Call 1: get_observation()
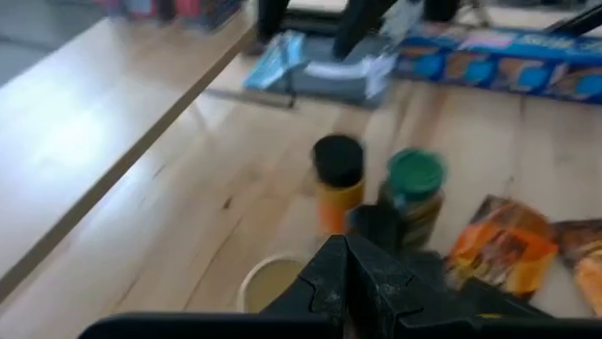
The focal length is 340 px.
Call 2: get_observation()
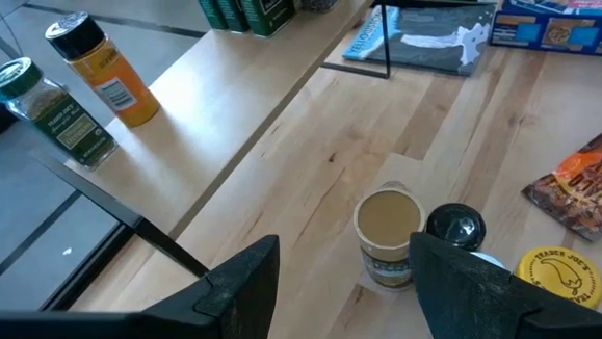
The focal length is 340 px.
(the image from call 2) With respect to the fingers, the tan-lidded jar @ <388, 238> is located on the right.
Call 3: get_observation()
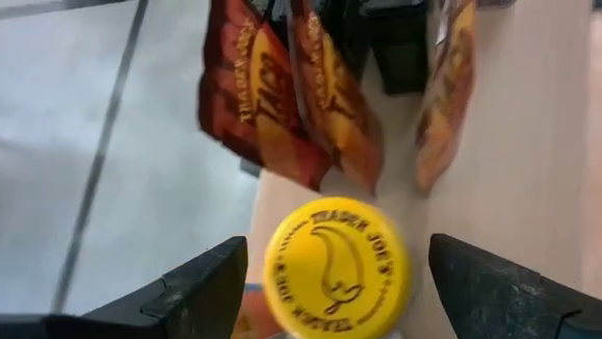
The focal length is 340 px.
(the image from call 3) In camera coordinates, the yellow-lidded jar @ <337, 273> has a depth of 107 millimeters.
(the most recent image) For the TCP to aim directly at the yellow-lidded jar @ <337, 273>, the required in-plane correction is 1 millimeter to the left and 6 millimeters down.
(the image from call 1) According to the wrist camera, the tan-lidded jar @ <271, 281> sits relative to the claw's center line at 73 millimeters down.
